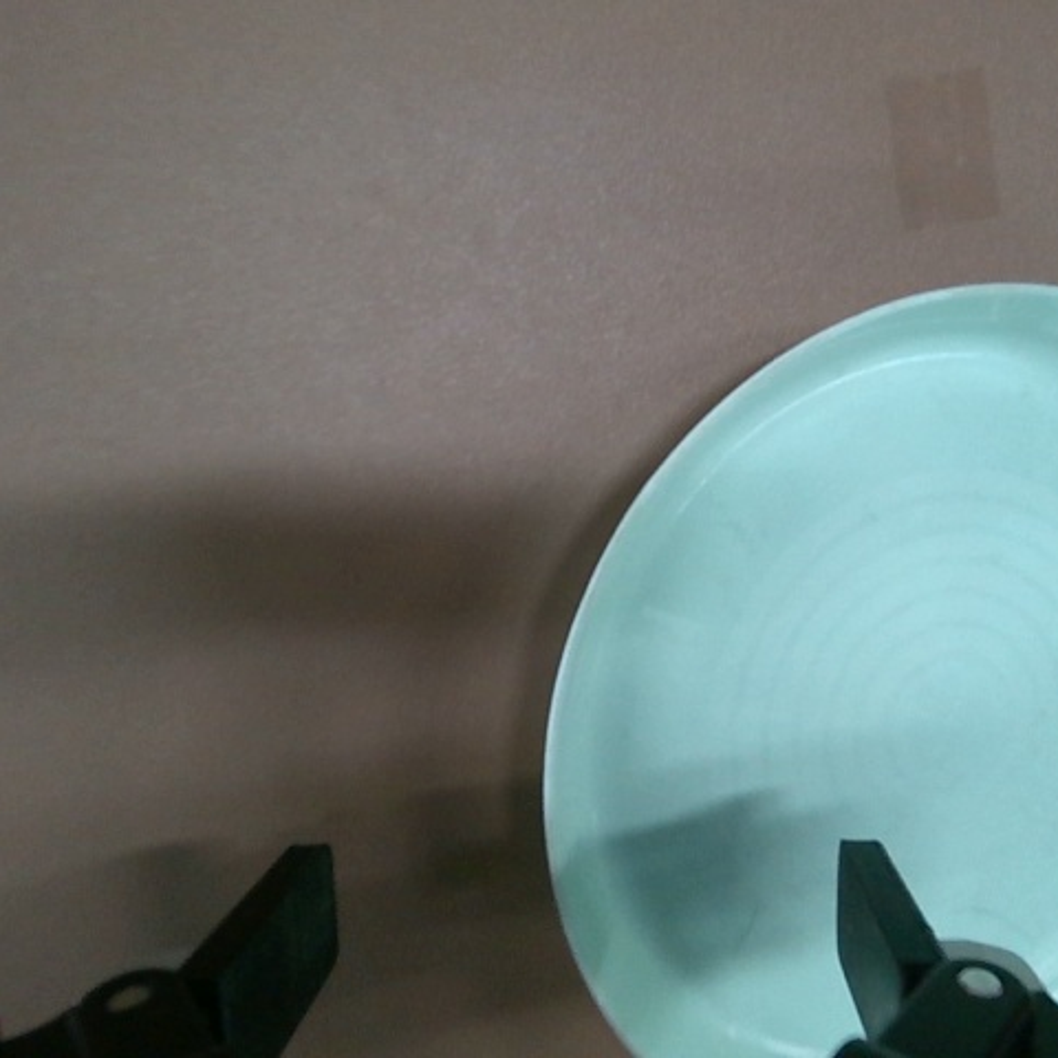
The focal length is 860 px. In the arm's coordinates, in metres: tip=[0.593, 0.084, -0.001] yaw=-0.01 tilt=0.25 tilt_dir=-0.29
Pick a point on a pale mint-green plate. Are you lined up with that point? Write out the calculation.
Pale mint-green plate: pixel (973, 596)
Going straight down, the gripper lands at: (585, 861)
Gap right in the image ≈ 0.087 m
Gap up in the image ≈ 0.044 m
Image right, in the arm's axes = (cos(yaw), sin(yaw)) = (cos(-0.01), sin(-0.01)) = (1.000, -0.010)
Image up, in the arm's axes = (-sin(yaw), cos(yaw)) = (0.010, 1.000)
Move = gap right · image right + gap up · image up = 0.087 · (1.000, -0.010) + 0.044 · (0.010, 1.000) = (0.087, 0.043) m
New position = tip + move = (0.593, 0.084) + (0.087, 0.043) = (0.680, 0.127) m
Length of the move = √(0.087² + 0.043²) = 0.097 m
Lined up (within 0.02 m)? 0.097 ≥ 0.02, so no
